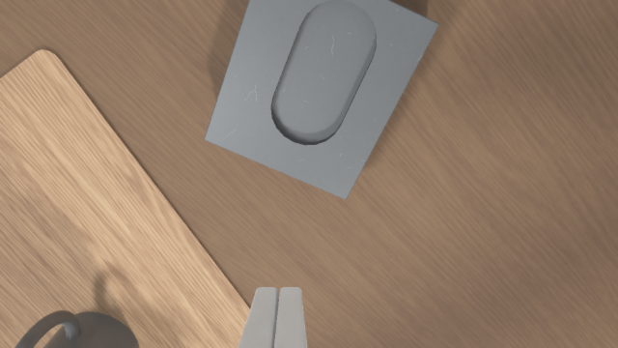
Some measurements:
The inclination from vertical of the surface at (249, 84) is 90°.
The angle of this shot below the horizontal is 65°.
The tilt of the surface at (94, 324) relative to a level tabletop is 90°.
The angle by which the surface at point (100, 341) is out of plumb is 0°.
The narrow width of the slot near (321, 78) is 39 mm.
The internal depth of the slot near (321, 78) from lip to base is 5 mm.
